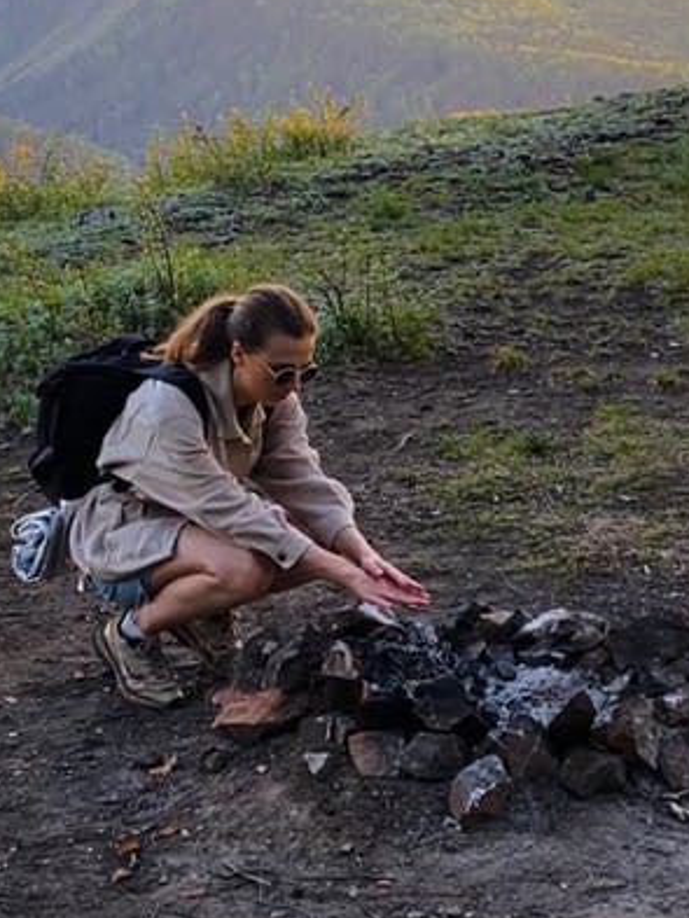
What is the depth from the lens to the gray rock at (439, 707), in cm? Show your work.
Edge pixels: (409, 703), (474, 703)
Real size across the view ~ 15.7 cm
Apparent size = 474 - 409 = 65 px
Focal length ~ 1540 px
Depth = focal length * real size / apparent size = 1540 * 15.7 / 65 = 372.0 cm
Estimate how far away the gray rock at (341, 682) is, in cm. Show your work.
Edge pixels: (341, 641), (341, 713)
Real size across the view ~ 17.7 cm
Apparent size = 713 - 641 = 72 px
Depth = focal length * real size / apparent size = 1540 * 17.7 / 72 = 378.6 cm
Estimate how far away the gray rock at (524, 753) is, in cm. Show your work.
Edge pixels: (510, 725), (545, 784)
Real size across the view ~ 16.0 cm
Apparent size = sqrt((545 - 510)**2 + (784 - 725)**2) = 69 px
Depth = focal length * real size / apparent size = 1540 * 16.0 / 69 = 357.1 cm
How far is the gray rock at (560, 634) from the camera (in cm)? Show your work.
Edge pixels: (515, 633), (607, 636)
Real size across the view ~ 24.0 cm
Apparent size = sqrt((607 - 515)**2 + (636 - 633)**2) = 92 px
Depth = focal length * real size / apparent size = 1540 * 24.0 / 92 = 401.7 cm
